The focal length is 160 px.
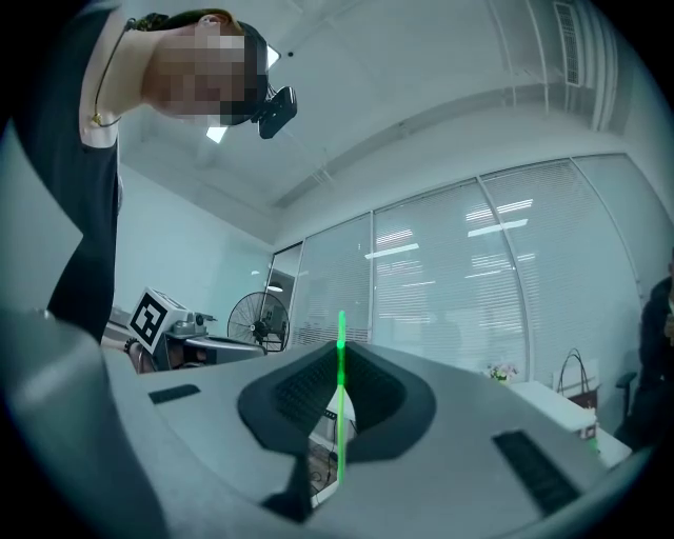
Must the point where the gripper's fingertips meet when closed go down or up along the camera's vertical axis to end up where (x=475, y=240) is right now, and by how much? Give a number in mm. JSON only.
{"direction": "up", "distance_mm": 246}

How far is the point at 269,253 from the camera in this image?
2.897 meters

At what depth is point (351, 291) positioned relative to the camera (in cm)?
148.7

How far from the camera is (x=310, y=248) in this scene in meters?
2.167

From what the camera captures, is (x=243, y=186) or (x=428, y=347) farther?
(x=243, y=186)

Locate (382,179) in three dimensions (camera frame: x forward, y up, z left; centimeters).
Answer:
(181.4, 109.1, -55.6)

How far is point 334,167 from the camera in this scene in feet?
7.944

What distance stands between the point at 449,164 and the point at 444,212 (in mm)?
654

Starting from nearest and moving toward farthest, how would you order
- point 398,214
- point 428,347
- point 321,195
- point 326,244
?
1. point 428,347
2. point 398,214
3. point 326,244
4. point 321,195

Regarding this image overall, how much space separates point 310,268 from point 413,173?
66.44 inches

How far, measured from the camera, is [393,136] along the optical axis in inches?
73.41

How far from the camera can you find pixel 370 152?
2.131 m

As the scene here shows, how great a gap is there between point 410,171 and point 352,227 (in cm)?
96.8

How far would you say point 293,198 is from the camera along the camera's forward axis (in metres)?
3.020

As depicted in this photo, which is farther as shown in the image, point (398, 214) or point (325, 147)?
point (325, 147)

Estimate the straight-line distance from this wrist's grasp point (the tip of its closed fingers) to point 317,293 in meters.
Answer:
1.685

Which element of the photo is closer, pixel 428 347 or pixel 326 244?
pixel 428 347

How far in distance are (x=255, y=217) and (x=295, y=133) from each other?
69.13 inches

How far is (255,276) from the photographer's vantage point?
2586 mm

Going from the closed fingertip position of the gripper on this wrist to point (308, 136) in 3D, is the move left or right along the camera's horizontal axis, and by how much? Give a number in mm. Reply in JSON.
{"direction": "left", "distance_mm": 430}

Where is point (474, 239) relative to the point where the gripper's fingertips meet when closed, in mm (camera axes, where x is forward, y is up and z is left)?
(867, 255, -1028)

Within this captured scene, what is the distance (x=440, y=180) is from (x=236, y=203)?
329.8cm

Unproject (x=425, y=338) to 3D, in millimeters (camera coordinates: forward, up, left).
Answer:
(963, -499, -604)

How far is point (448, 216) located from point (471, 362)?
1.122m

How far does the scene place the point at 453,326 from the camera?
2.894ft

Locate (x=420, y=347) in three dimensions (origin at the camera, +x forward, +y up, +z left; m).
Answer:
(0.959, -0.566, -0.568)

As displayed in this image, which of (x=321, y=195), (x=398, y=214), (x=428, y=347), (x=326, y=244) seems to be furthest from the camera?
(x=321, y=195)
